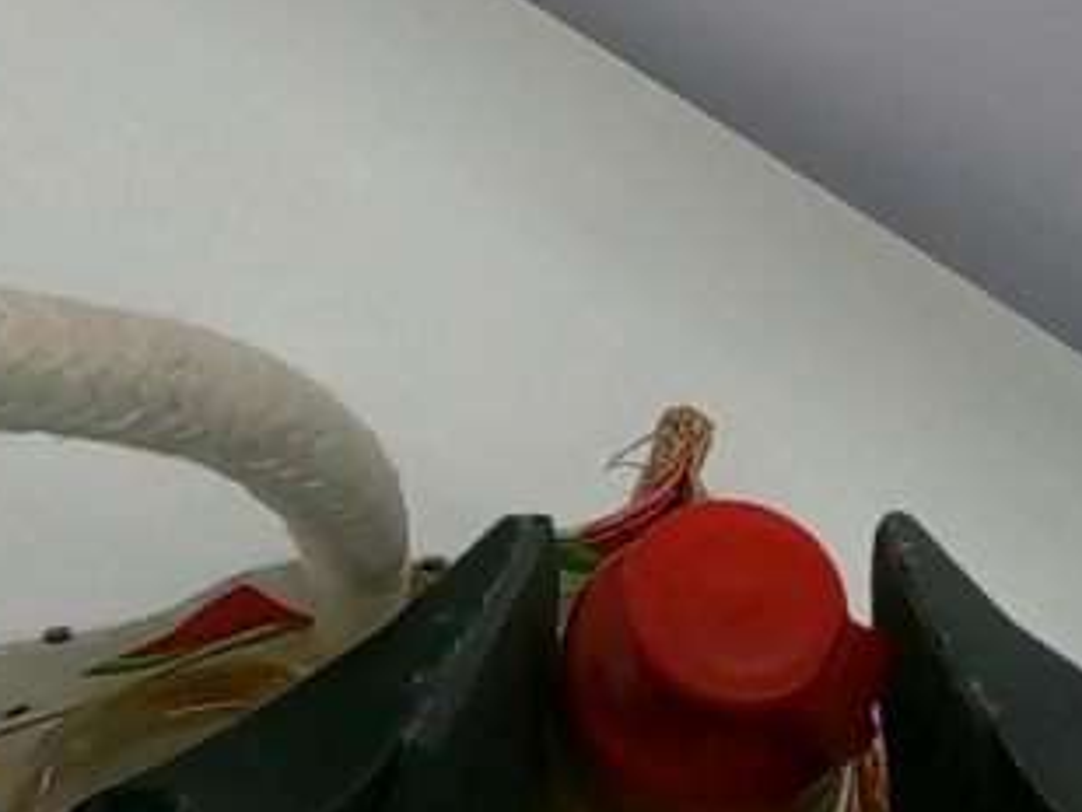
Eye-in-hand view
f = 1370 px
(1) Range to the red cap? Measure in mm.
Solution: 118 millimeters
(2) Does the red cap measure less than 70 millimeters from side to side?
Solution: yes
